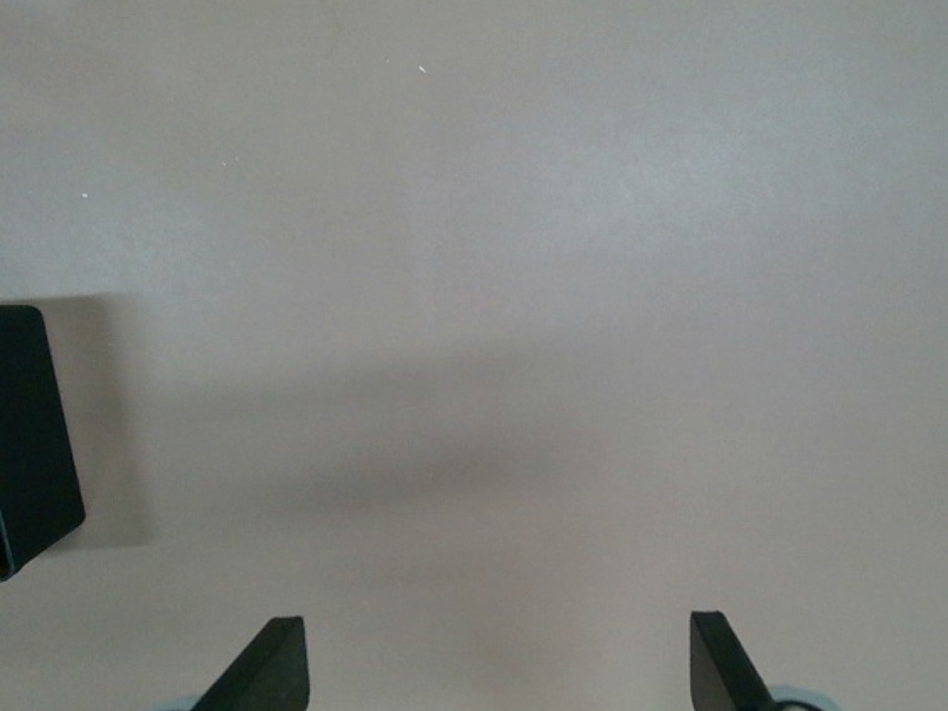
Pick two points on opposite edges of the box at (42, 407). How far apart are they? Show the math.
Physical size ≈ 22.3 cm
Edges: (42, 315), (42, 551)
Size in pixels = 551 - 315 = 236 px
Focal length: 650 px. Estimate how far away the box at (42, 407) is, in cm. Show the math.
Depth = focal length * physical size / size in pixels = 650 * 22.3 / 236 = 61.4 cm
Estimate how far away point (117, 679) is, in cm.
70.0
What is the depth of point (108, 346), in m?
0.631
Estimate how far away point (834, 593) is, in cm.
65.4
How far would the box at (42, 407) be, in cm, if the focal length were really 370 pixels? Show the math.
Depth = focal length * physical size / size in pixels = 370 * 22.3 / 236 = 35.0 cm
